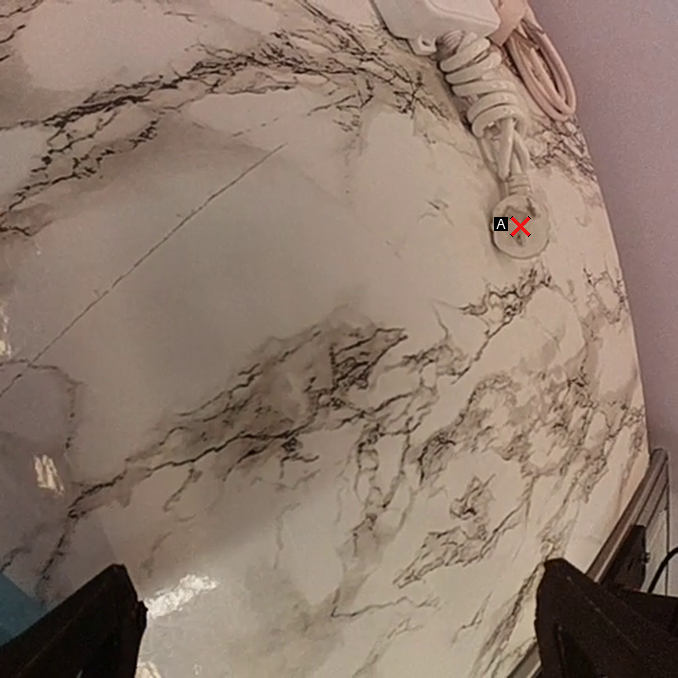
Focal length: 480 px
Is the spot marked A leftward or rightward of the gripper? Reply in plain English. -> To bring the tool in line with the spot marked A, nudge it right.
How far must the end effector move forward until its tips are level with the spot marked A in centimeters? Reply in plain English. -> Depth-wise, along the approach, the spot marked A lies in front of the fingers by 16.3 cm.
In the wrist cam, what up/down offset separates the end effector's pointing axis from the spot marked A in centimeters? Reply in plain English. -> From the hand camera's perspective, the spot marked A is offset from the gripper centerline by 5.1 cm up.
